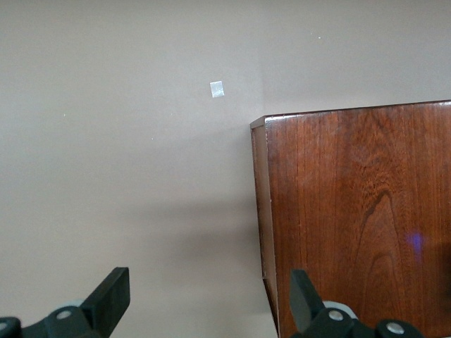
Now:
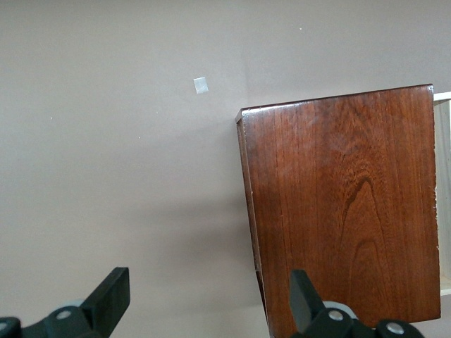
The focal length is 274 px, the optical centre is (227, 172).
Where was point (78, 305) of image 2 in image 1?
on the gripper
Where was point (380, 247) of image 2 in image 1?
[397, 261]
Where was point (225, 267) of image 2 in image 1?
[231, 273]
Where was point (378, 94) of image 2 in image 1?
[401, 108]
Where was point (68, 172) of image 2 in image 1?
[79, 170]
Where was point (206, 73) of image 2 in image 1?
[222, 77]
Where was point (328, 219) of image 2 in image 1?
[346, 230]
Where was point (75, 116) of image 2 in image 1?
[88, 114]
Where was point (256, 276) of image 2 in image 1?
[264, 283]
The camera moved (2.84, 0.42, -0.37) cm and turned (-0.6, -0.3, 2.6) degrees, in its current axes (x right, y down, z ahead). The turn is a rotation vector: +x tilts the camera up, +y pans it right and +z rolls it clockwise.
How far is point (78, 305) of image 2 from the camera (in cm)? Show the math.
Same point in image 1: it moves with the camera, so can't triangulate
Depth by eye ~ 11.7 cm
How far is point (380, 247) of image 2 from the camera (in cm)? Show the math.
Same point in image 1: (397, 261)
Lens distortion: small
With the camera's turn undone = (397, 261) rotated by (0.6, 0.3, -2.6) degrees = (402, 250)
Shift in x = 402 - 380 = 22 px
Pixels from centre = 402 - 227 = 175 px
Depth = (focal length * move right - pixels from centre * move ahead) / shift = (274 * 2.84 - 175 * (-0.37)) / 22 = (778.16 - (-64.75)) / 22 = 842.91 / 22 = 38.3 cm
